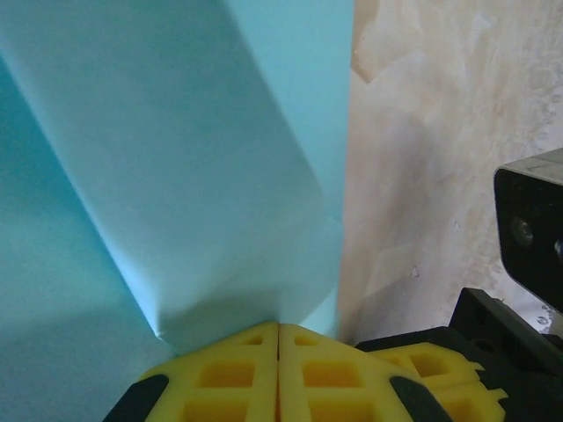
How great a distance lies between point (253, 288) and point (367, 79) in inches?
2.46

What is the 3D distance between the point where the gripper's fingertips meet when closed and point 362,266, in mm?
45

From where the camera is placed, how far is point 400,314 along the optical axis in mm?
168

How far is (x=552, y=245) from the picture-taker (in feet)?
0.315

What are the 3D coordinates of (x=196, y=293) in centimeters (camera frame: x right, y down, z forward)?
(-1.6, 1.6, 6.9)

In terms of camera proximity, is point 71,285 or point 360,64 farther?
point 360,64

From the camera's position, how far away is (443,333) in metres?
0.124

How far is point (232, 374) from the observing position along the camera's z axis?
0.237 feet

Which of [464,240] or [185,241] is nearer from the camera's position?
[185,241]

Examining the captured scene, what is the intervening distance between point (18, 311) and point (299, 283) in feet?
0.206

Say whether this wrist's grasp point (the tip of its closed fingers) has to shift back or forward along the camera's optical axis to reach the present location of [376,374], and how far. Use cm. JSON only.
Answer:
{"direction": "back", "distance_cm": 2.9}

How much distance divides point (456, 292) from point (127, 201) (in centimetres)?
25.0

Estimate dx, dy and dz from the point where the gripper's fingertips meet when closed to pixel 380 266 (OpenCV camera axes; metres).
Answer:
(0.040, -0.014, 0.041)

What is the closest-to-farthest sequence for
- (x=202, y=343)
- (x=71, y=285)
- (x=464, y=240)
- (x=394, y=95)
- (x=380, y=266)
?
(x=71, y=285) → (x=202, y=343) → (x=394, y=95) → (x=380, y=266) → (x=464, y=240)

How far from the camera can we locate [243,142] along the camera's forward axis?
6.6 cm

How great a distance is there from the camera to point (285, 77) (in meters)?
0.070

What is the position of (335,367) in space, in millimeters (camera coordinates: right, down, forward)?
(12, 32, 72)

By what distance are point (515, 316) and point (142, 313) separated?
0.449ft

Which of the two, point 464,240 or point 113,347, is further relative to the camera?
point 464,240

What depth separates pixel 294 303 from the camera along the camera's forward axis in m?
0.095

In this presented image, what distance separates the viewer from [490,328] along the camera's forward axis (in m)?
0.130

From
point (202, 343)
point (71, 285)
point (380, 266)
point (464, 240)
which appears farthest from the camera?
point (464, 240)

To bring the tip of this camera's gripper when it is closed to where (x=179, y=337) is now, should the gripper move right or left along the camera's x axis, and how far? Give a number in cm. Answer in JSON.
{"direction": "left", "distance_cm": 2.0}

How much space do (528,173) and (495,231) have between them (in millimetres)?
222

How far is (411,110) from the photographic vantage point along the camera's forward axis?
0.116m

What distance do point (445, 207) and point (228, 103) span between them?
0.145 meters

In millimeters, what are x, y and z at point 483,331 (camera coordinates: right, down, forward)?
(80, 45, 133)
